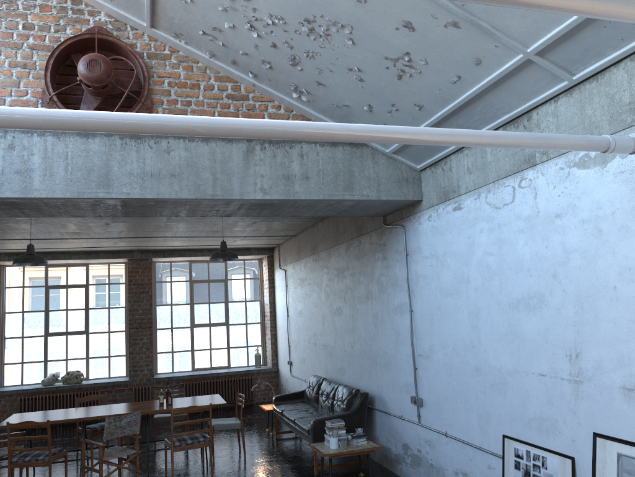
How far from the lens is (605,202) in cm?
389

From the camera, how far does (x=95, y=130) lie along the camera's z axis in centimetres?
247

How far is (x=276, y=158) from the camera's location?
19.8ft

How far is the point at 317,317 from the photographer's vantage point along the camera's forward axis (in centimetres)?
1067

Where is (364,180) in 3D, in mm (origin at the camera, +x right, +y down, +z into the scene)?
(543, -664, 6297)

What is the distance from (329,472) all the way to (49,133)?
16.5 feet

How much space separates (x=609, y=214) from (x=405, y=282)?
331 centimetres

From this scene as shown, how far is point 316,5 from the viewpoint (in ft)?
14.6

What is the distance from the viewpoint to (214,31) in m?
5.40

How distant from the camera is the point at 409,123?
5.62 metres

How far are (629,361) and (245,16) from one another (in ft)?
13.6

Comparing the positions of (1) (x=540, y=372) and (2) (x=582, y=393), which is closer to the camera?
(2) (x=582, y=393)

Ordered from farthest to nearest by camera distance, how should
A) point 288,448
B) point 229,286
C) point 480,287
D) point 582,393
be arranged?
point 229,286 → point 288,448 → point 480,287 → point 582,393

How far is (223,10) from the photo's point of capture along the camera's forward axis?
16.4ft

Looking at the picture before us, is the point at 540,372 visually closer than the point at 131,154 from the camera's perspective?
Yes

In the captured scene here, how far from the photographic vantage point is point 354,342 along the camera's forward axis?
874 cm

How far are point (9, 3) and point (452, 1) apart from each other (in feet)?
14.6

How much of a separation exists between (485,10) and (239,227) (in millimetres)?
7588

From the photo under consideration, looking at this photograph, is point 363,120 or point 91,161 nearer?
point 91,161

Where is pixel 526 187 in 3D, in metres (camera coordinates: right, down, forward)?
(1.79, -0.43, 4.71)

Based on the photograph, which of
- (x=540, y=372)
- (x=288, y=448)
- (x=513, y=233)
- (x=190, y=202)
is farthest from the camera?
(x=288, y=448)

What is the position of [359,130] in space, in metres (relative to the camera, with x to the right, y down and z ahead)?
(0.21, -0.55, 2.81)

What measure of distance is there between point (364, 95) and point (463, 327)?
2569mm
